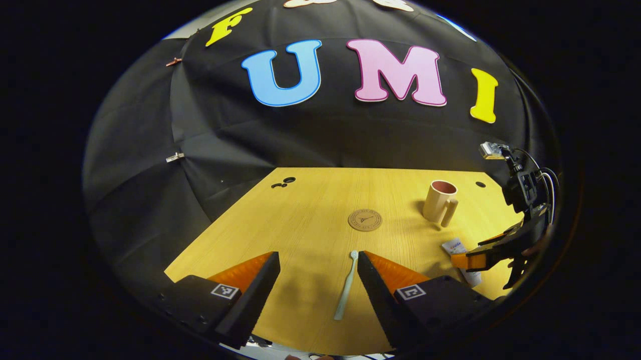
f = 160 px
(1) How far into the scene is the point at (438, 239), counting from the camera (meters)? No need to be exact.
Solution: 0.28
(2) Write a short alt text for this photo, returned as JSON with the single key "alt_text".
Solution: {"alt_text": "Wide-angle gripper view of a wooden table with a mug and coaster in front of a black curtain with colorful letters"}
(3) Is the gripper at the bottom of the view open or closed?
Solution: Open
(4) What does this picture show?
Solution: A fisheye view from a gripper over a wooden table with a mug, a round coaster and a toothbrush-like object, with another robotic device at the right and colorful letters on a black backdrop.
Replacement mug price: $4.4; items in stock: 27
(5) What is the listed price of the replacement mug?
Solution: $4.4
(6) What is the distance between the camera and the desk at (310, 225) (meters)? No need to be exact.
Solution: 0.40
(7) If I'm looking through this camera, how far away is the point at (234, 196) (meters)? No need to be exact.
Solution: 0.71
